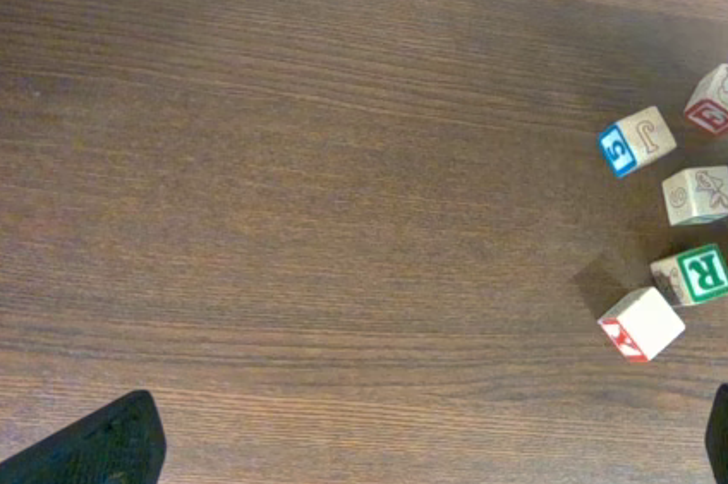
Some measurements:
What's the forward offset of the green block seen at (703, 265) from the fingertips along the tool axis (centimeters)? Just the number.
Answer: 21.5
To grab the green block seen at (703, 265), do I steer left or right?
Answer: right
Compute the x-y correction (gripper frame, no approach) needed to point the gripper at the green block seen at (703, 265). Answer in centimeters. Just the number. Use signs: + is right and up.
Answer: (15.7, -9.6)
